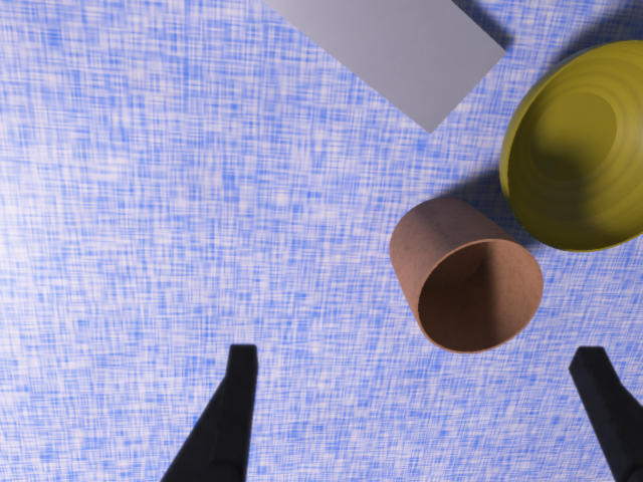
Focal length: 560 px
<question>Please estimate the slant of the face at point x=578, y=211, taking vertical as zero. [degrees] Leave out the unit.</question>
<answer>52</answer>
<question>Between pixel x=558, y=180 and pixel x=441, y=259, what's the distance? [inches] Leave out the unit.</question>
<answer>4</answer>
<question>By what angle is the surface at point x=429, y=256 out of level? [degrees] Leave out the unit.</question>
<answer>89</answer>
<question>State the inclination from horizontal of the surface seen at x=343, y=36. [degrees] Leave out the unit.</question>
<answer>10</answer>
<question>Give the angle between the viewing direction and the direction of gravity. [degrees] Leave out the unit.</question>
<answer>26</answer>
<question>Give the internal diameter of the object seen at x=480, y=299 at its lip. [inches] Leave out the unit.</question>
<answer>2</answer>
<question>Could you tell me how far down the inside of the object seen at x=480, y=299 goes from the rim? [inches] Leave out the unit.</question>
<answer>2</answer>
